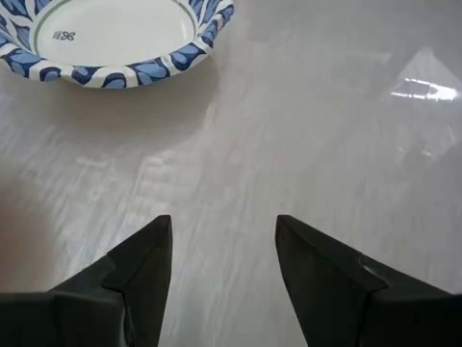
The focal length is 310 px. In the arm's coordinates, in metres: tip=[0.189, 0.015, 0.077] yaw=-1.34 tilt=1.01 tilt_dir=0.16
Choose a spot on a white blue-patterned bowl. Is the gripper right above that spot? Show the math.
White blue-patterned bowl: pixel (10, 20)
Going straight down, the gripper lands at: (197, 299)
Offset right in the image: about -0.155 m
Offset up in the image: about 0.195 m
Image right, in the arm's axes = (cos(yaw), sin(yaw)) = (cos(-1.34), sin(-1.34)) = (0.229, -0.973)
Image up, in the arm's axes = (-sin(yaw), cos(yaw)) = (0.973, 0.229)
Move = offset right * image right + offset up * image up = -0.155 * (0.229, -0.973) + 0.195 * (0.973, 0.229) = (0.154, 0.195) m
New position = tip + move = (0.189, 0.015) + (0.154, 0.195) = (0.343, 0.210) m
Distance to move = sqrt(0.154^2 + 0.195^2) = 0.248 m
Lined up (within 0.02 m)? 0.248 >= 0.02, so no
